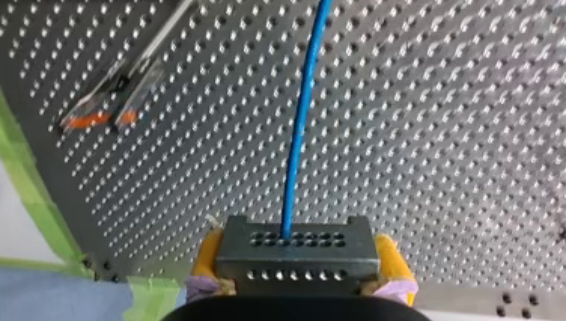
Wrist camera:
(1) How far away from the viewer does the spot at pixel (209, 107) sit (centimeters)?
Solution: 40.7 centimeters
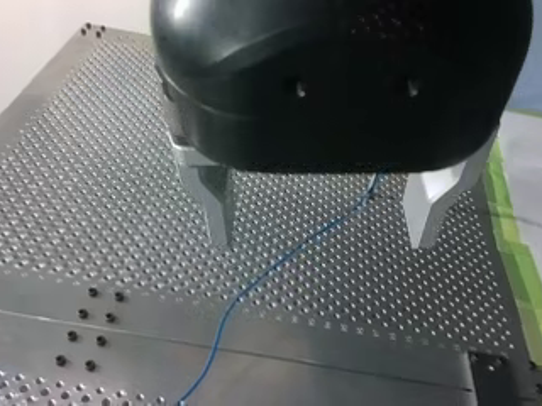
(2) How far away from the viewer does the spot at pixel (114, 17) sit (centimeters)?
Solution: 154.7 centimeters
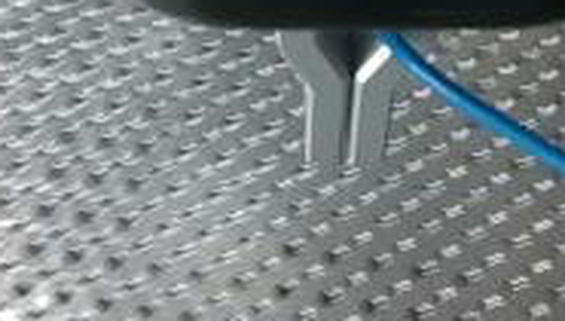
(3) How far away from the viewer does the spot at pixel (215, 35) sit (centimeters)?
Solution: 48.2 centimeters
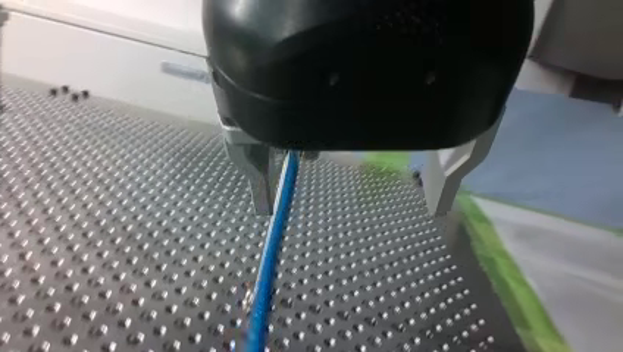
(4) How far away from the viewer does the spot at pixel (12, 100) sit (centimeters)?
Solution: 54.7 centimeters
